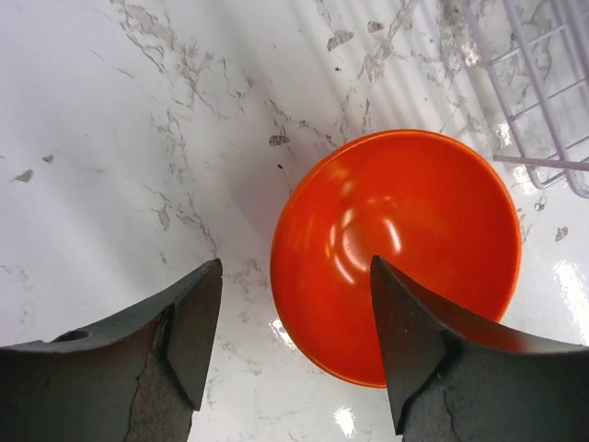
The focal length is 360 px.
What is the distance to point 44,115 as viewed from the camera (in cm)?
17.2

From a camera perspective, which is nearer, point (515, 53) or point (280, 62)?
point (280, 62)

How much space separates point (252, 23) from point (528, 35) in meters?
0.16

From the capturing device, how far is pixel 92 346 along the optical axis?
0.06 metres

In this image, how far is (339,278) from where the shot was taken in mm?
179

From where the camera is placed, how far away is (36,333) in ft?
0.61

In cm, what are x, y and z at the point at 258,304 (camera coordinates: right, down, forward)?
(-2.3, 4.6, 20.3)

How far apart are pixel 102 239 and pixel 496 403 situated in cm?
18.5

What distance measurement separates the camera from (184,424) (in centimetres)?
10.1

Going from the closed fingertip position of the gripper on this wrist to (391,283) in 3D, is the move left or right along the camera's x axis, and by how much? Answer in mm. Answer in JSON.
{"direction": "right", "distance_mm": 31}

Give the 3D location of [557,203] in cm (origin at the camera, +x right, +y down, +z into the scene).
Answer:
(16.2, -1.2, 22.5)

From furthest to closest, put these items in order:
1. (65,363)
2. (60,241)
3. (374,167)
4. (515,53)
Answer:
(515,53) > (60,241) > (374,167) > (65,363)

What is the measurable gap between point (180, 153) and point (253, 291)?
8.3 centimetres

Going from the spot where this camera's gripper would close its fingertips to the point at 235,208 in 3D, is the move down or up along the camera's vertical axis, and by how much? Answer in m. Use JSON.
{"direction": "up", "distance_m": 0.026}

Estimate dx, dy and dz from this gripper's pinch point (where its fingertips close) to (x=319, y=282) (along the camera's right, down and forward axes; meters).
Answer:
(0.011, 0.010, 0.022)

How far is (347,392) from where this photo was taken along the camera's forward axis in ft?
0.72

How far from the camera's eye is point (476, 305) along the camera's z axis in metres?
0.16

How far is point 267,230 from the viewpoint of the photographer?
0.20 m

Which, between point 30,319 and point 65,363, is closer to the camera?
point 65,363

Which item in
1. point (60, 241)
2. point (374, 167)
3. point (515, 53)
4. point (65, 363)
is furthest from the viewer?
point (515, 53)

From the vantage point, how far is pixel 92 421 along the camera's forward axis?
61mm

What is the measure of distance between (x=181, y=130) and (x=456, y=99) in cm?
15.2

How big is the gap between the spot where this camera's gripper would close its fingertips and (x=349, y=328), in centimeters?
4.5

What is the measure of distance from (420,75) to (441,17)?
33 mm

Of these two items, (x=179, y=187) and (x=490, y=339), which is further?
(x=179, y=187)

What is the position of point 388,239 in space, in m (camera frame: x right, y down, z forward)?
(0.045, 0.009, 0.182)

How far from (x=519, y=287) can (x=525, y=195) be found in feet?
0.19
